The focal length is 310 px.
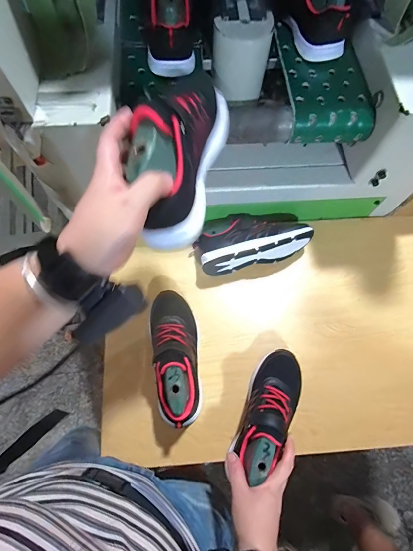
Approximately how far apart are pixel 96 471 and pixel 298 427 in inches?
13.77

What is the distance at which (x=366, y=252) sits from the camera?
0.704 metres

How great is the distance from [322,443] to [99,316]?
0.486 metres

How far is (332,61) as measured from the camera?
0.559 m

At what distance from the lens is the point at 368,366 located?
2.047ft

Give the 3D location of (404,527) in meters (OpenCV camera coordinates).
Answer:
(0.761, 0.967, 1.198)

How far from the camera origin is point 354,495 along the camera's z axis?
1.266 meters

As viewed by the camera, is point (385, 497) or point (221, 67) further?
point (385, 497)

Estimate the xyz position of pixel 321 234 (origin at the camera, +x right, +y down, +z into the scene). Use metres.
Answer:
(0.263, -0.094, 0.714)

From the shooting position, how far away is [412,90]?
1.537 ft

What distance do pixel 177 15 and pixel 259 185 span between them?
11.60 inches

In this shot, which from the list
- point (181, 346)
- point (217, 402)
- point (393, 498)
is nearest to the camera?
point (181, 346)

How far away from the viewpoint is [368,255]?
701mm

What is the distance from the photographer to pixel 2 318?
262 mm

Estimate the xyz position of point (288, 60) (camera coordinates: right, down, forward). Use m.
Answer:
(0.147, -0.384, 0.557)

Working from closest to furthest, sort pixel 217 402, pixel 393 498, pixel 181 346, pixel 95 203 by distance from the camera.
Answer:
1. pixel 95 203
2. pixel 181 346
3. pixel 217 402
4. pixel 393 498

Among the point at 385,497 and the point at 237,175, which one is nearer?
the point at 237,175

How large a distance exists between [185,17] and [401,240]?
0.621m

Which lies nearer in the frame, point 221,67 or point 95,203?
point 95,203

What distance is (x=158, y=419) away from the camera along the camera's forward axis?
57.2 cm

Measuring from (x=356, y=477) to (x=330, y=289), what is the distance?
107.9 centimetres

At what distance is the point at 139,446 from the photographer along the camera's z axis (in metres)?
0.557

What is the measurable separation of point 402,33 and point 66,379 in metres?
1.478
